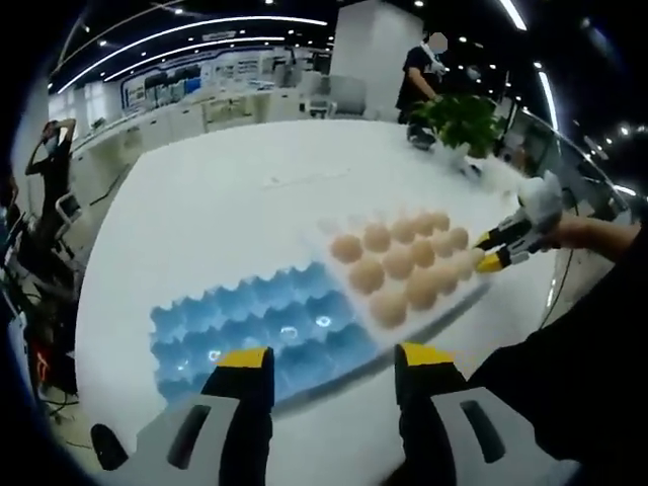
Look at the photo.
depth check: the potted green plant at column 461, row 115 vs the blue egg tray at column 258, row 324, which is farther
The potted green plant

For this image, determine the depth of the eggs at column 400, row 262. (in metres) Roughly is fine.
0.28 m

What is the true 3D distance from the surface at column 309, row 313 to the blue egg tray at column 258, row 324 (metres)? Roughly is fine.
0.06 m

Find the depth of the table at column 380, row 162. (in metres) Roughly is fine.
0.64 m

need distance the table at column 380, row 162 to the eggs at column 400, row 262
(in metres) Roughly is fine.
0.46 m

